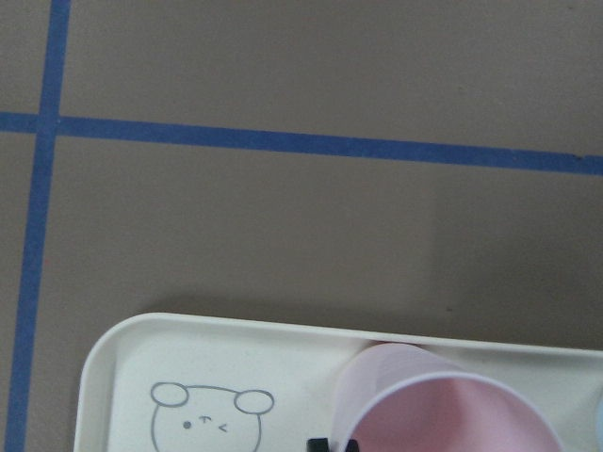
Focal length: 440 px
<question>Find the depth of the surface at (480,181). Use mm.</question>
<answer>217</answer>
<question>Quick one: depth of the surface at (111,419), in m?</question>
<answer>0.212</answer>
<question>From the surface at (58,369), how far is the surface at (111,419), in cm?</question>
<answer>3.6</answer>
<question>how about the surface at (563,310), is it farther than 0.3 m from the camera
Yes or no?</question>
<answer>no</answer>
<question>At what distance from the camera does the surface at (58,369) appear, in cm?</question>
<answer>21.4</answer>
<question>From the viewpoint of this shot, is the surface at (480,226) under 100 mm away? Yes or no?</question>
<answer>no</answer>
